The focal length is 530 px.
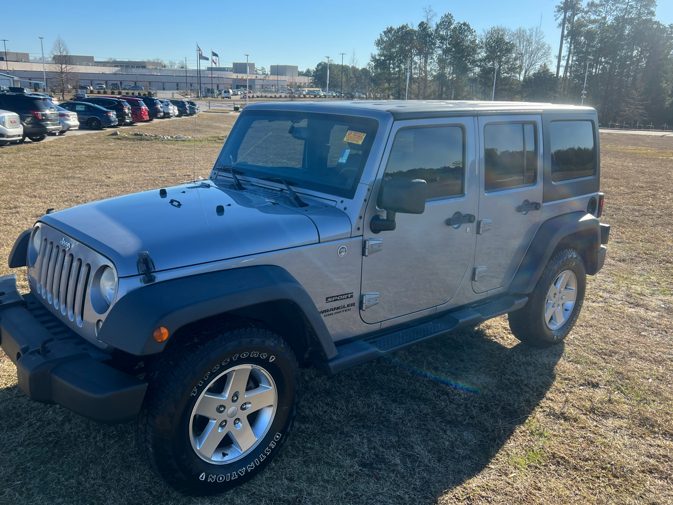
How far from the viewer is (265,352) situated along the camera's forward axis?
2.73 meters

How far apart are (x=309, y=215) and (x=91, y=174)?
11.3 m

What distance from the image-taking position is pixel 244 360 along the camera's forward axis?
8.78 feet

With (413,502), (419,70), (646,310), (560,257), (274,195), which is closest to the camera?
(413,502)

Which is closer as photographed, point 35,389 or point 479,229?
point 35,389

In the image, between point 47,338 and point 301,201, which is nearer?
point 47,338

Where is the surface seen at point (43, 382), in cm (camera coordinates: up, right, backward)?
(-61, -137, -245)

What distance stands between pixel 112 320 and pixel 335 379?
2.15 metres

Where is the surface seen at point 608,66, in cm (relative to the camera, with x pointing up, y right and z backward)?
(2287, 3334, -6660)

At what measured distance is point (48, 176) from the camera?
1194cm

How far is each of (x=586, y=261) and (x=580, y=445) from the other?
202 centimetres

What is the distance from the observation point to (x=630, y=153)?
82.5 feet

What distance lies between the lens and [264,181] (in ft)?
12.1

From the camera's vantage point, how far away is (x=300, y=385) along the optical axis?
11.2 ft

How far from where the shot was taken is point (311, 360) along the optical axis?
317cm

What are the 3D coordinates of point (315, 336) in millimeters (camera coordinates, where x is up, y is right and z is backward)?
(-463, -116, -2961)

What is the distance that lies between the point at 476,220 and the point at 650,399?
189cm

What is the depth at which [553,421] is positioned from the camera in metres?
3.76

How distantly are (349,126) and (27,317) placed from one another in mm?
2219

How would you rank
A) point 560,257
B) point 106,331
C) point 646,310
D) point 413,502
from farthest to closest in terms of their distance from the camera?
point 646,310 → point 560,257 → point 413,502 → point 106,331

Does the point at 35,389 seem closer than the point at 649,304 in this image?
Yes

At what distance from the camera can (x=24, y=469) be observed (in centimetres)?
291

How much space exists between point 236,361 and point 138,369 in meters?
0.62
